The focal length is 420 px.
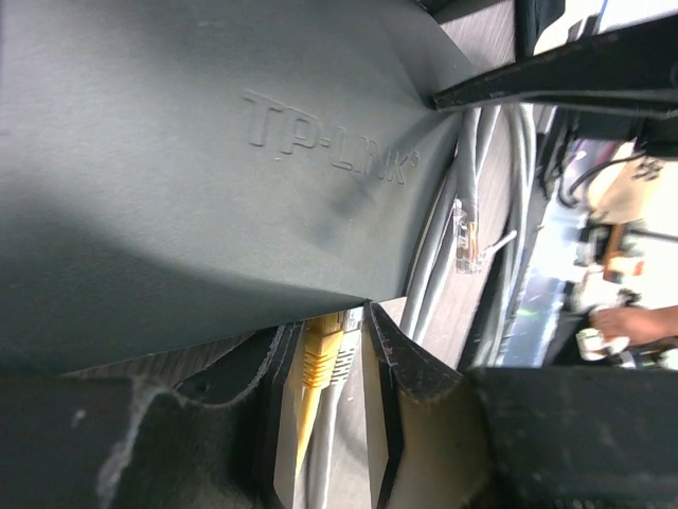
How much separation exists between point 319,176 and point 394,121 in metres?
0.040

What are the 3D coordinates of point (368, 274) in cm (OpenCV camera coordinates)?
(1.0, 0.6, 14.4)

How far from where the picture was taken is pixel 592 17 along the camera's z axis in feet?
1.439

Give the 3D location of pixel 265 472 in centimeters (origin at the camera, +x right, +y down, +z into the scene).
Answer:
(-1.3, 3.7, 7.1)

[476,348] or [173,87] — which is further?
[476,348]

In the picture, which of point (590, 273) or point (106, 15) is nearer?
point (106, 15)

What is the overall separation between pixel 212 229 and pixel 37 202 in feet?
0.105

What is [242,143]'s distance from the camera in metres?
0.088

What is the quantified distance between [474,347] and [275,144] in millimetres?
341

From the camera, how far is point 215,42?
0.078 metres

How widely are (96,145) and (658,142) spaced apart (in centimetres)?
48.7

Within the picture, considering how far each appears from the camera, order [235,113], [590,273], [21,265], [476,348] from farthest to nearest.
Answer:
[590,273] → [476,348] → [235,113] → [21,265]

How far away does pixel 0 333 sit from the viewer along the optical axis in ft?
0.202

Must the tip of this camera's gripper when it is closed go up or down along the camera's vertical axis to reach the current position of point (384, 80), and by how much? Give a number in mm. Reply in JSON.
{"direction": "up", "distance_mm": 71}

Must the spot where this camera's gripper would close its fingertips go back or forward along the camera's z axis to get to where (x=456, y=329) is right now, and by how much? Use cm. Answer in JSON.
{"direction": "forward", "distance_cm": 18.0}

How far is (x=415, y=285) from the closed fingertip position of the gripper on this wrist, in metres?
0.044

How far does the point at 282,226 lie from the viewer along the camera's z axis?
10.5 centimetres

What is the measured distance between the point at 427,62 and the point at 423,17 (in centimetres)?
1.4

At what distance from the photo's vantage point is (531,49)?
0.285 metres

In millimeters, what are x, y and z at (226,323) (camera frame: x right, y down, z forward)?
(-27, 16, 97)

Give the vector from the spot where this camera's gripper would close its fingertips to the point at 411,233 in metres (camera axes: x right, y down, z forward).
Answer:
(0.032, -0.027, 0.015)

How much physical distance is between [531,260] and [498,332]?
4.62 inches

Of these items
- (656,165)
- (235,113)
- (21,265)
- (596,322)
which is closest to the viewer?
(21,265)

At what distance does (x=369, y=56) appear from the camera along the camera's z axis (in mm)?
116

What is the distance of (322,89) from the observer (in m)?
0.104

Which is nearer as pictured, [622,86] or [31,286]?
[31,286]

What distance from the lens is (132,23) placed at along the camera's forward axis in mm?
66
